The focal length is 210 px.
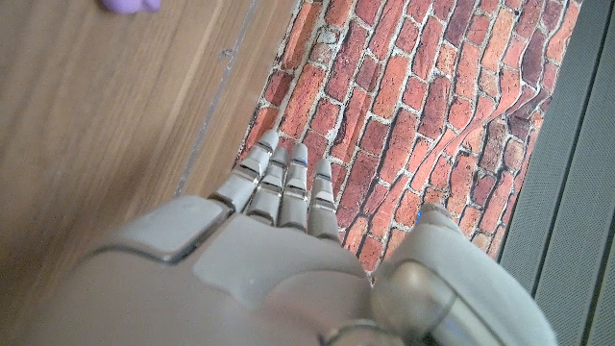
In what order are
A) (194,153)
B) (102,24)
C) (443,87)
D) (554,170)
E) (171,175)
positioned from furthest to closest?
(554,170), (443,87), (194,153), (171,175), (102,24)

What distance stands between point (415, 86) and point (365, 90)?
14.3 centimetres

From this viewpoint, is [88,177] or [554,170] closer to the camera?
[88,177]

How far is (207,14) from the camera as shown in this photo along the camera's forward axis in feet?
0.611

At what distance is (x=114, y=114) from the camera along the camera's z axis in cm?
13.1

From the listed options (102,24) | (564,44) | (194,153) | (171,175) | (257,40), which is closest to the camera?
(102,24)

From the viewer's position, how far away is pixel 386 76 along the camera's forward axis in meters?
0.584

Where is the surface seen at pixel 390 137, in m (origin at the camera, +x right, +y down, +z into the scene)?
(0.209, -0.104, 0.561)

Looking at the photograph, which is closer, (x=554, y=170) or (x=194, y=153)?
(x=194, y=153)

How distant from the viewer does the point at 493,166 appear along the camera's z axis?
65.4 centimetres

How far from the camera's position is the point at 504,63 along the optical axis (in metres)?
0.646

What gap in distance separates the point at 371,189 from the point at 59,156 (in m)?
0.527

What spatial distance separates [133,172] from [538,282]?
5.194 feet

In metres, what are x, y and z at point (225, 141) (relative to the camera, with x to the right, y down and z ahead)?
(-0.156, -0.065, 0.387)

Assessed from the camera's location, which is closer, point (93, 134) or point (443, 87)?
point (93, 134)

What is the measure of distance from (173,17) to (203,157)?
185 mm

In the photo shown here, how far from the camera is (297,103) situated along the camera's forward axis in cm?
54.5

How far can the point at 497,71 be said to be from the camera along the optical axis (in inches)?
25.12

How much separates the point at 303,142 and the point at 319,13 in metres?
0.311

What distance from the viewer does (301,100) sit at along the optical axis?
54.6cm

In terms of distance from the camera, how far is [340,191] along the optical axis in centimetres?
53.8

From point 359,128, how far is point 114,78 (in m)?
0.507

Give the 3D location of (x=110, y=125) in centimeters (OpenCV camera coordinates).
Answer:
(-12.3, -3.1, 13.1)
